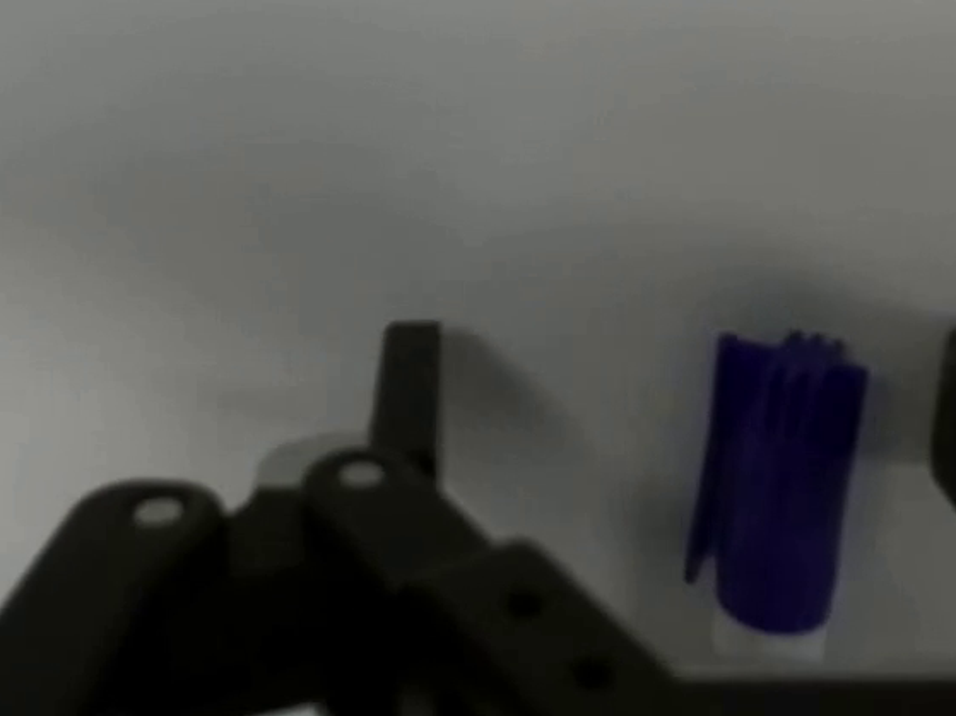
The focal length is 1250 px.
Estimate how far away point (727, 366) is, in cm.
16.0
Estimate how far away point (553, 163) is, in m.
0.159
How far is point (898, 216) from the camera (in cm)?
15.7
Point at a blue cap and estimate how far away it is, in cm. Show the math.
Position in the image: (785, 387)
Opposite edges: (752, 628), (796, 334)
Size in pixels = √((796 - 752)² + (628 - 334)²) = 297 px
True size ≈ 3.9 cm
Distance from the camera = focal length × true size / size in pixels = 1250 × 3.9 / 297 = 16.4 cm
